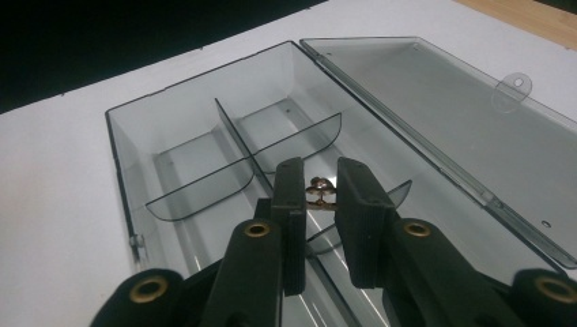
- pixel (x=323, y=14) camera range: 31.8 centimeters.
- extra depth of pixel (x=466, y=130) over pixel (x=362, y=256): 11.5 centimeters.
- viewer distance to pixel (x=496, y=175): 17.1 centimeters.
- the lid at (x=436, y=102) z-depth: 21.0 centimeters.
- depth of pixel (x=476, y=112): 20.1 centimeters.
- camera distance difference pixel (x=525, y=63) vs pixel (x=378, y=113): 8.2 centimeters.
